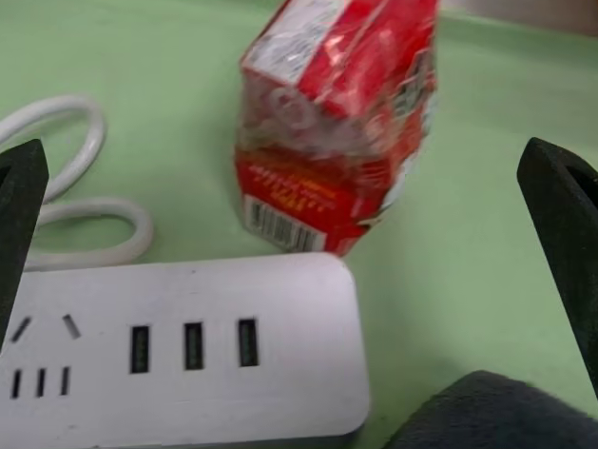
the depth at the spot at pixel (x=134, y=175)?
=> Depth: 0.217 metres.
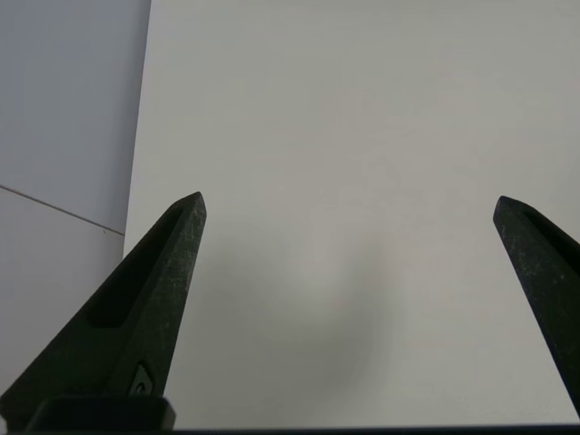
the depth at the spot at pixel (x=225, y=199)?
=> Depth: 0.318 metres.
